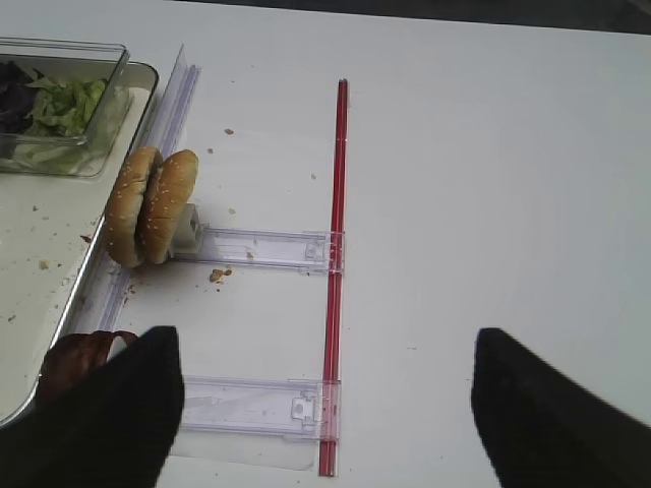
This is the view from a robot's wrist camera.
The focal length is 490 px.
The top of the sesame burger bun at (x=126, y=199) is 89 mm above the tabletop.
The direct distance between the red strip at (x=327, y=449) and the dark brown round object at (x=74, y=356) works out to 164 mm.
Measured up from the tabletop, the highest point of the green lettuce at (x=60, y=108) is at 30 mm.
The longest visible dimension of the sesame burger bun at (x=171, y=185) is 78 mm.
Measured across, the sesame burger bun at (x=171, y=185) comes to 27 mm.
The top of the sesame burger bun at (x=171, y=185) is 84 mm above the tabletop.
